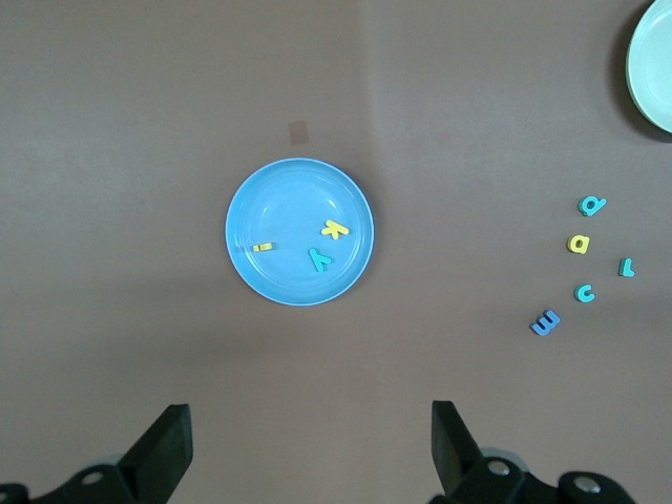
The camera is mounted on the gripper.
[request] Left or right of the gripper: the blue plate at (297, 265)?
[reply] left
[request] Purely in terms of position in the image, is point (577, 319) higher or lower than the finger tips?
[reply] higher
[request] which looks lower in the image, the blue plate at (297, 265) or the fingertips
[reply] the fingertips
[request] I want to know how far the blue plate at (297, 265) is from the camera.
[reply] 56.6 centimeters
